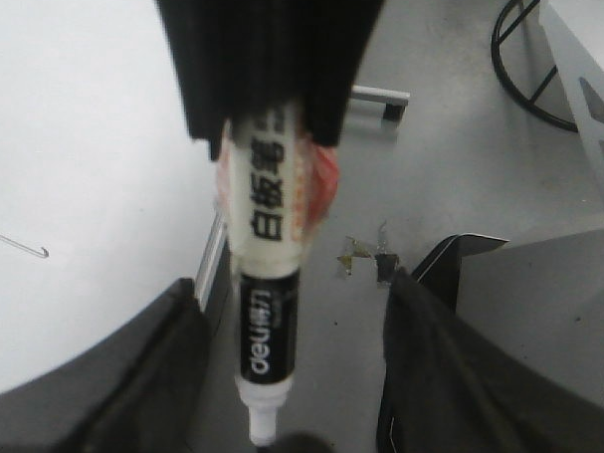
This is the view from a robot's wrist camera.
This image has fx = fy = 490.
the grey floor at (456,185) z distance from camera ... 49.4 in
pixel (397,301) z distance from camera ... 4.6 in
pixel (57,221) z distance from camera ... 13.0 in
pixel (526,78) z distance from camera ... 52.5 in
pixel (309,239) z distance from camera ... 4.5 in
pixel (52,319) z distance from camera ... 13.0 in
